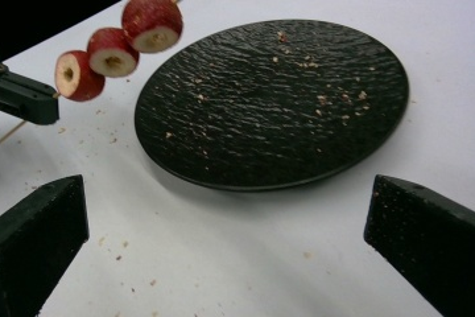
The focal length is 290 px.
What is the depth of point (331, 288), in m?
0.145
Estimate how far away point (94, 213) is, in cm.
21.4
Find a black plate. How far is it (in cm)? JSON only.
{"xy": [273, 103], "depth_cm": 23.1}
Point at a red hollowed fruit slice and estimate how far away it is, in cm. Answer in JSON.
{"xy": [151, 16], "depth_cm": 13.6}
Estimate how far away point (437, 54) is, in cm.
23.5
